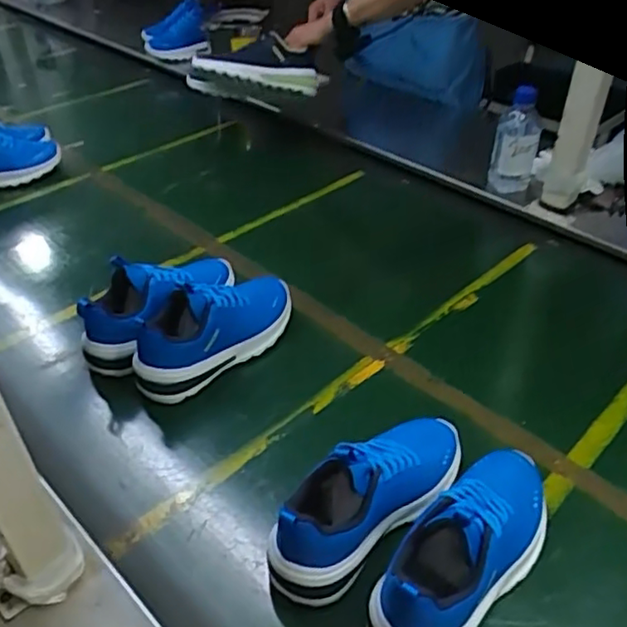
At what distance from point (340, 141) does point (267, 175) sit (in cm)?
15.4

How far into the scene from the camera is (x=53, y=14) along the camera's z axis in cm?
179.9

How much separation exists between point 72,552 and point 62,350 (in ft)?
1.163

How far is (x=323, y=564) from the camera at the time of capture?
52.1cm

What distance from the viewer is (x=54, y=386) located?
796mm

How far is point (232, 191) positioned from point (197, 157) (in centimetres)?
9.2

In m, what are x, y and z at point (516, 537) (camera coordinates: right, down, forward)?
(0.172, 0.189, 0.536)

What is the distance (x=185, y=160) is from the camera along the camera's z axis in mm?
1214

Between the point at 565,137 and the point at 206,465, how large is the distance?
727 millimetres

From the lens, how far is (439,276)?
46.53 inches

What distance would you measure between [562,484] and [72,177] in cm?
97.1

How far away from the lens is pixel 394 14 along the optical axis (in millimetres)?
1269

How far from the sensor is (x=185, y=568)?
59.7 centimetres

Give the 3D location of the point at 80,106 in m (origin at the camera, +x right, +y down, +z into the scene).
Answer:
(-0.557, -0.495, 1.514)

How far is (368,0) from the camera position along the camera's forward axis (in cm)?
121.9

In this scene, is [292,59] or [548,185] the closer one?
[548,185]

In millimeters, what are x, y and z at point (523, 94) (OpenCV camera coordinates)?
(330, -345, 994)

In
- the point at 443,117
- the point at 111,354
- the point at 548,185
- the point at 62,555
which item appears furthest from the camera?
the point at 443,117

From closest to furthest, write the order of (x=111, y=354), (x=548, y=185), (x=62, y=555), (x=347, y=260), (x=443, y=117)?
1. (x=62, y=555)
2. (x=111, y=354)
3. (x=548, y=185)
4. (x=347, y=260)
5. (x=443, y=117)

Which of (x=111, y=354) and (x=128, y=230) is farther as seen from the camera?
(x=128, y=230)

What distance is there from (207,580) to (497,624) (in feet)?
0.856

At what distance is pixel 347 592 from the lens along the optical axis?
543 millimetres

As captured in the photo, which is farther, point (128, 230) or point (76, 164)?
point (76, 164)
